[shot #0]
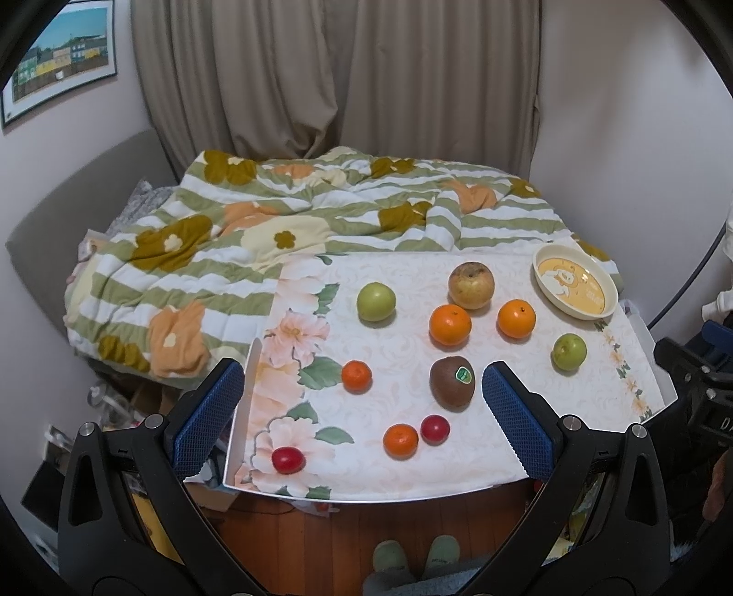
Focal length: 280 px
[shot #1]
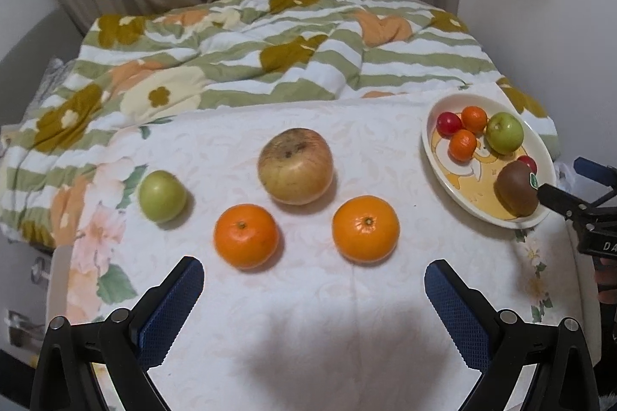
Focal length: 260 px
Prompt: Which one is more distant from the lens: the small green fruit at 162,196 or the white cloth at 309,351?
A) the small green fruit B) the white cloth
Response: A) the small green fruit

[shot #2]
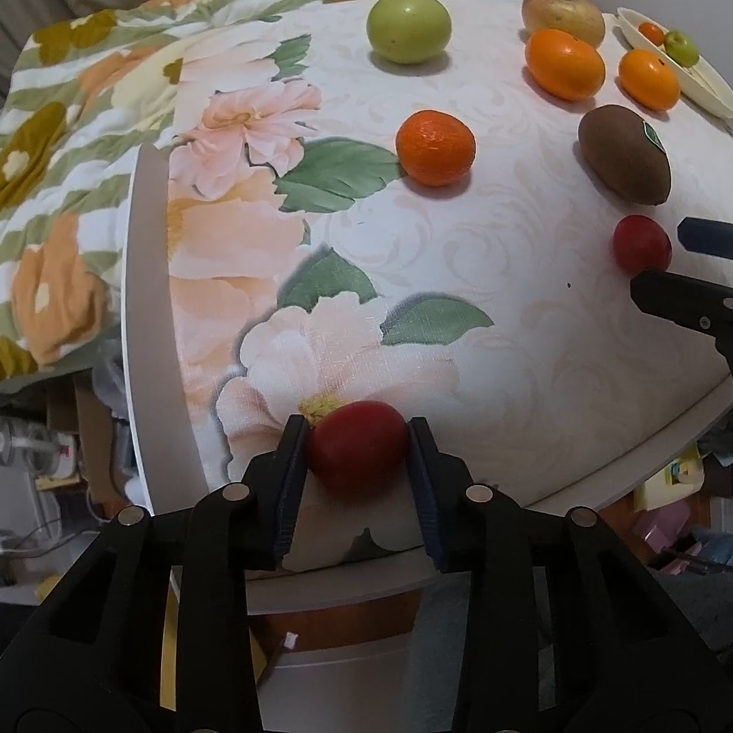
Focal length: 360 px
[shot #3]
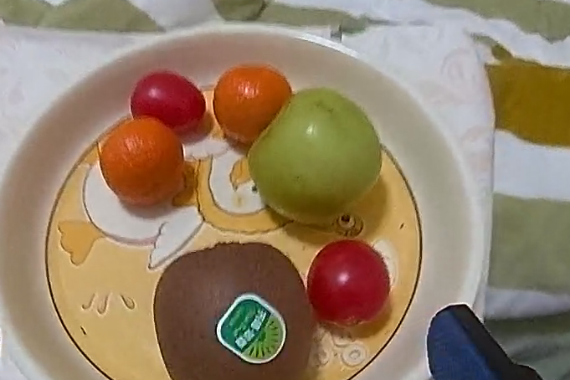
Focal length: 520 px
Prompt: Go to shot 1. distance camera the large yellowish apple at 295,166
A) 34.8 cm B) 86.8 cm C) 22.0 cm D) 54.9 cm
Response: C) 22.0 cm

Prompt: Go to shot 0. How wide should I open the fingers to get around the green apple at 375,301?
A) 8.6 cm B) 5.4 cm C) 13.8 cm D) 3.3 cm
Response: B) 5.4 cm

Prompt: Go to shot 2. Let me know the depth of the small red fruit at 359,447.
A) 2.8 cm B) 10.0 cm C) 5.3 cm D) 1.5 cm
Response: B) 10.0 cm

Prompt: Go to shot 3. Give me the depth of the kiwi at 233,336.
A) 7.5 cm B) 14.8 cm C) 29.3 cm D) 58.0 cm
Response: B) 14.8 cm

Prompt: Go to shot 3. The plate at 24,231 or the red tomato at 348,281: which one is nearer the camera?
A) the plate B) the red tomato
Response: B) the red tomato

